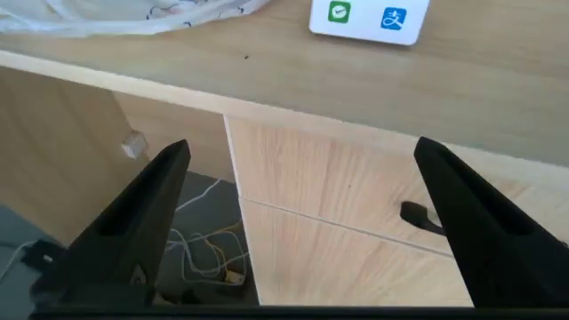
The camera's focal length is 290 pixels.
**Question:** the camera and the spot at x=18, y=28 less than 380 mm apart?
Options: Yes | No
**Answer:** Yes

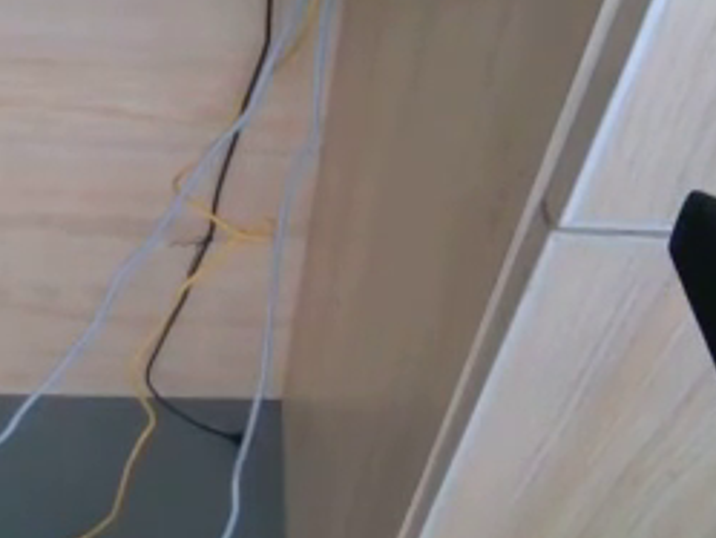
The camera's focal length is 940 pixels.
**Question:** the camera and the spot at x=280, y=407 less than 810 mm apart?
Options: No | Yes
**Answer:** No

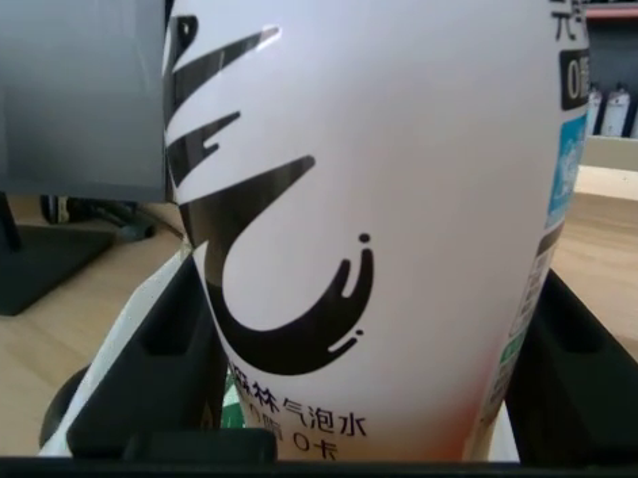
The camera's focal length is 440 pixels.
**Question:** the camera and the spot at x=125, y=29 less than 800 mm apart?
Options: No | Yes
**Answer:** Yes

